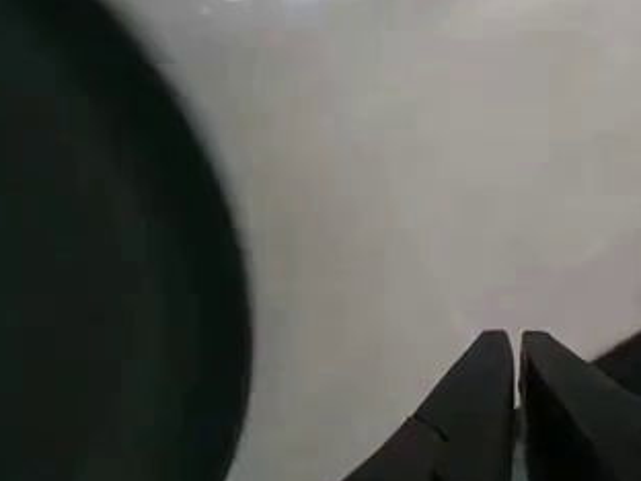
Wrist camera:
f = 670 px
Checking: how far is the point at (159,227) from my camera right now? 19.0 centimeters
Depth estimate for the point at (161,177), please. 18.5 centimeters
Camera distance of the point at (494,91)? 20.6 centimeters
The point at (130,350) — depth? 20.2 centimeters
